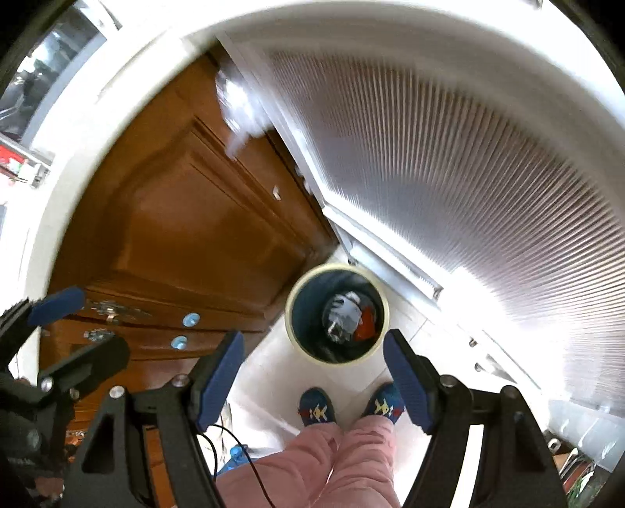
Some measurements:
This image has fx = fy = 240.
Estimate the camera's range to point [366, 222].
1. 19.2 centimetres
2. 61.2 centimetres
3. 34.3 centimetres
3
Is point [226, 378] or point [365, 329] the nearer one?
1. point [365, 329]
2. point [226, 378]
2
how far away is point [365, 329] from point [306, 406]
1. 15.3 centimetres
2. 31.3 centimetres
3. 21.9 centimetres
2
I need to know which of point [306, 406] and point [481, 97] is farther from the camera.
1. point [481, 97]
2. point [306, 406]
2
need distance point [397, 292] to point [222, 336]
1. 78.4 centimetres
2. 47.9 centimetres
3. 29.3 centimetres
4. 128.2 centimetres
2
what is distance between point [481, 97] and point [366, 222]
1. 15.7 centimetres
2. 28.3 centimetres
2
Give me the depth of point [397, 292].
1. 113.9 centimetres
2. 61.8 centimetres
2
